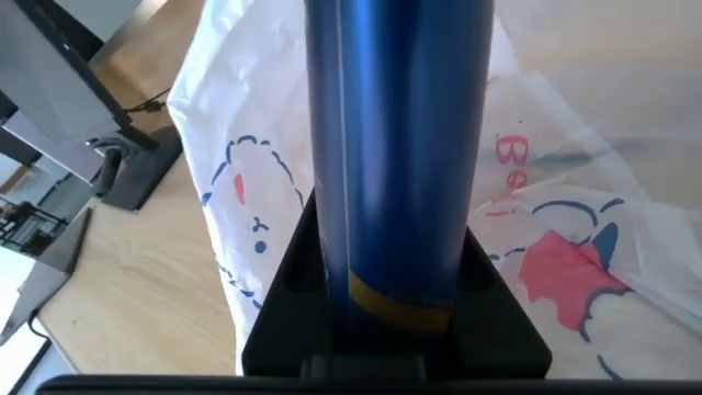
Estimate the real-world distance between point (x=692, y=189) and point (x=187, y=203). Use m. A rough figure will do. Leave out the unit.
0.43

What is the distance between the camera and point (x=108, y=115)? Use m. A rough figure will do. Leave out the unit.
0.42

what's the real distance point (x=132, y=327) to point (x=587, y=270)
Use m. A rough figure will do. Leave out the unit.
0.35

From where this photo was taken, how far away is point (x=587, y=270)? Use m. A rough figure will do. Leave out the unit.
0.14

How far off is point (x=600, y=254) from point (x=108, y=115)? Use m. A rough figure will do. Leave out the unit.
0.49

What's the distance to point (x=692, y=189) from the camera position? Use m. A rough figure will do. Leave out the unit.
0.13

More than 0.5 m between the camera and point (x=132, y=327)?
no

